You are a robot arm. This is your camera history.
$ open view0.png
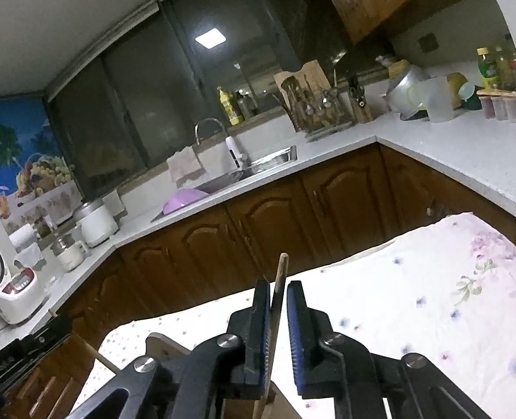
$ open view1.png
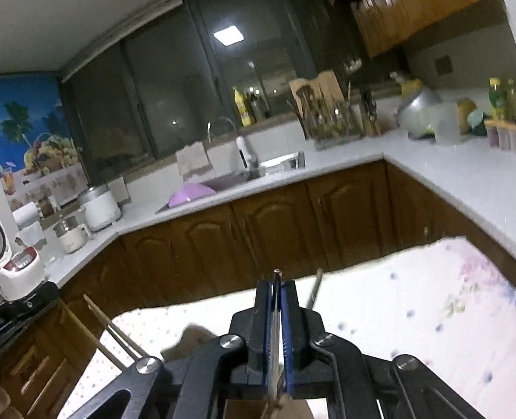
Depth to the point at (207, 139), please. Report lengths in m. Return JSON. {"estimate_m": 1.70}
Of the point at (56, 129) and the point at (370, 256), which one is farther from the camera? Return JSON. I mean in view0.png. {"estimate": "point at (56, 129)"}
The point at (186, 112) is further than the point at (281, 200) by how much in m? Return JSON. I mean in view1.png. {"estimate_m": 0.63}
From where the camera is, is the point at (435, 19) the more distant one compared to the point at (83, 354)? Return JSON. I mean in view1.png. {"estimate": false}
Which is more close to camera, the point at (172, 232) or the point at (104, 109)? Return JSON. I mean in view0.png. {"estimate": "point at (172, 232)"}
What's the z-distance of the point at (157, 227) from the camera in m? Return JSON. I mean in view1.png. {"estimate_m": 1.32}
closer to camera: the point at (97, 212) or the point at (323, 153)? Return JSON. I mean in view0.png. {"estimate": "point at (323, 153)"}
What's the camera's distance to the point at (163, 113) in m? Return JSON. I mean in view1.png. {"estimate_m": 1.85}
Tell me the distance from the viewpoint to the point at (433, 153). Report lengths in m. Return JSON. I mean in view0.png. {"estimate_m": 0.56}
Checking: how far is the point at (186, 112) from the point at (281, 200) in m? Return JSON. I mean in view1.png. {"estimate_m": 1.11}
